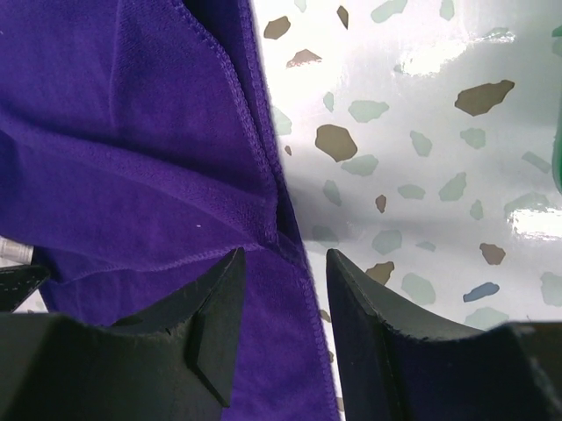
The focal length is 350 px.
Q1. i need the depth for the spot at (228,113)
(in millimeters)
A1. 177 millimetres.

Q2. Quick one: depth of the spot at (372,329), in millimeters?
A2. 69 millimetres.

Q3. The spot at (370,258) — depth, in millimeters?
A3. 174 millimetres.

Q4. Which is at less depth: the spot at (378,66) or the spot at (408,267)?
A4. The spot at (378,66).

